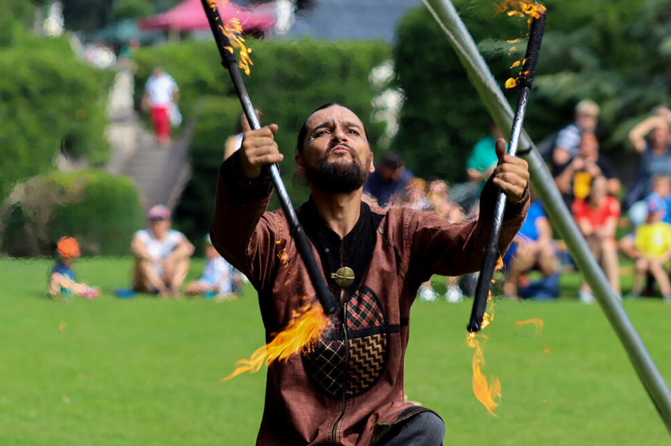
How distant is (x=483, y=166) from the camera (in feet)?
44.4

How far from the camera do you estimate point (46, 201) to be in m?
21.1

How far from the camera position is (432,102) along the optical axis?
23.2 meters

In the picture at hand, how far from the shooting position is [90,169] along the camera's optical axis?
32587 millimetres

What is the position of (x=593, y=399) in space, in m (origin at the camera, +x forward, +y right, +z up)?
(12.14, 1.64, -1.13)

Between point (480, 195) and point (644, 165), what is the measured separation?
51.0 ft

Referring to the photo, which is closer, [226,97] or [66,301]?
[66,301]

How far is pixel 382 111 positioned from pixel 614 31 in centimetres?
2582

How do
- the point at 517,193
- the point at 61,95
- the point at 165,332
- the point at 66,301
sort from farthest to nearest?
the point at 61,95, the point at 66,301, the point at 165,332, the point at 517,193

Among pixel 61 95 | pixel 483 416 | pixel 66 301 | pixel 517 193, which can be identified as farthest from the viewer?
pixel 61 95

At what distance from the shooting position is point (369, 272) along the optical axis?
6.44 m

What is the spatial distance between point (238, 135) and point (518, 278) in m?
5.73

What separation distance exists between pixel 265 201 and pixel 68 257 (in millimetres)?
13428

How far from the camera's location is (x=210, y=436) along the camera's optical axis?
10.4m

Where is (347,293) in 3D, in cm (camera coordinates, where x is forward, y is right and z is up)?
(642, 4, -24)

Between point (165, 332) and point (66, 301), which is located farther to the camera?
point (66, 301)

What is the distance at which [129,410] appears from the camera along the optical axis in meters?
11.4

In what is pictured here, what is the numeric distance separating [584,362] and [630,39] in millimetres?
22109

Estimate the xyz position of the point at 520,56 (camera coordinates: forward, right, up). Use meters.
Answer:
(6.40, 0.62, 0.56)

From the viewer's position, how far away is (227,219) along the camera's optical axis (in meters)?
5.96

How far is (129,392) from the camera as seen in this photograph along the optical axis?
12182 millimetres

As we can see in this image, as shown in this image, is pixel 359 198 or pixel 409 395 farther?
pixel 409 395

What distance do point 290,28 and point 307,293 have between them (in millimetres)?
2234
